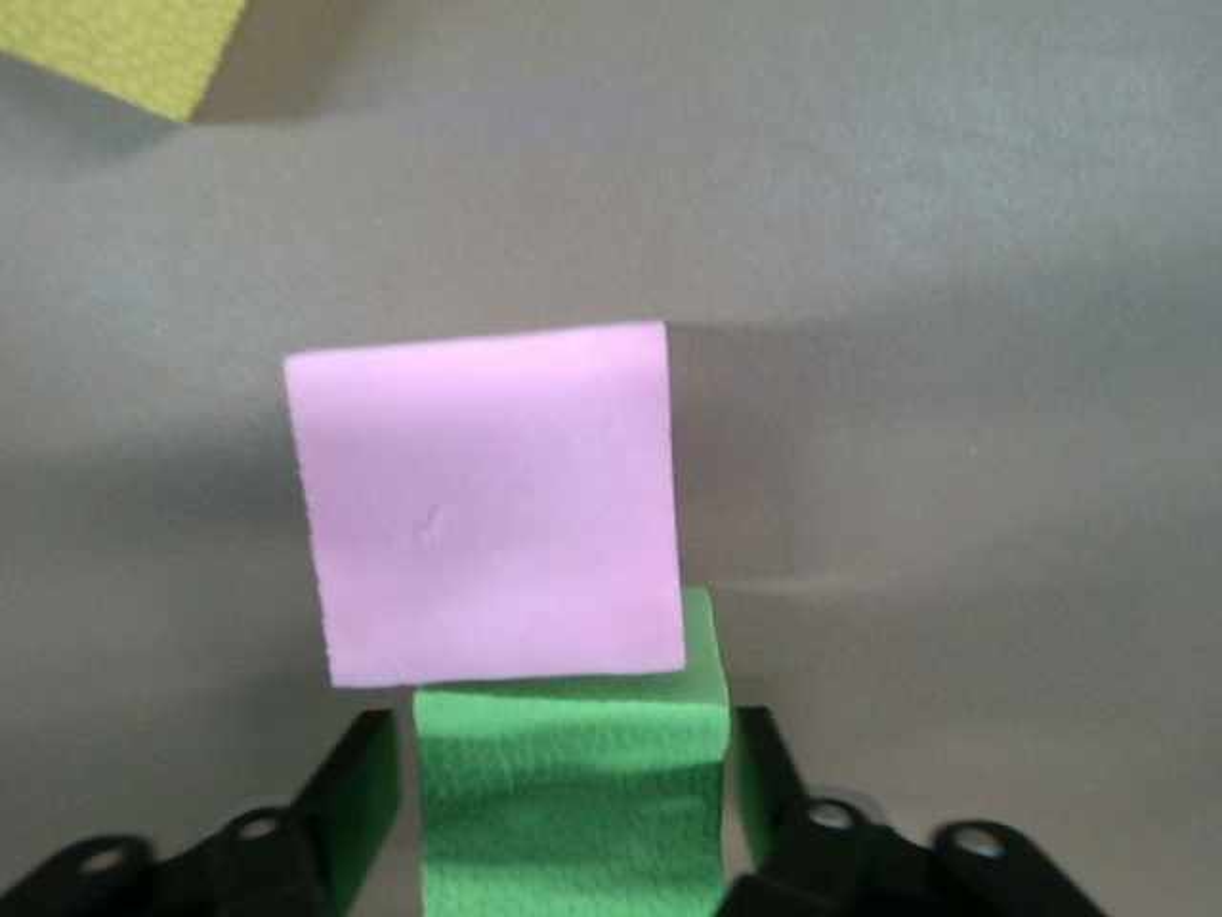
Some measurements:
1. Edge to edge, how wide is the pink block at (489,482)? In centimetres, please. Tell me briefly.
The pink block at (489,482) measures 5.8 cm across.
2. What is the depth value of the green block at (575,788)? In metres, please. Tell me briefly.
The depth of the green block at (575,788) is 0.127 m.
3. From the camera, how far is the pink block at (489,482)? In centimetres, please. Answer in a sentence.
The pink block at (489,482) has a depth from the camera of 11.4 cm.
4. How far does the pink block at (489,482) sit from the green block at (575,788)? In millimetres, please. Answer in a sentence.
The real-world distance between the green block at (575,788) and the pink block at (489,482) is approximately 56 mm.
